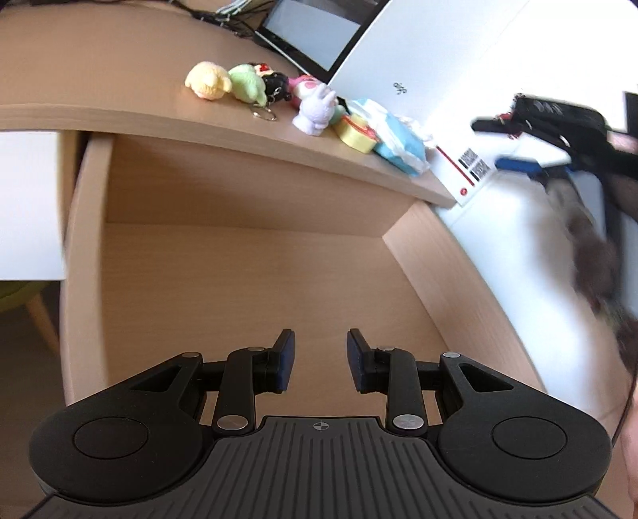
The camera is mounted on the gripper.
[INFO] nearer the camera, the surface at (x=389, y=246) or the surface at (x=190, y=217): The surface at (x=190, y=217)
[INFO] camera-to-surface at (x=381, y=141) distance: 29 centimeters
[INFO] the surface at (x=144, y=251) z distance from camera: 22 centimeters
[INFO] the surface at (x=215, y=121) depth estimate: 16 centimeters
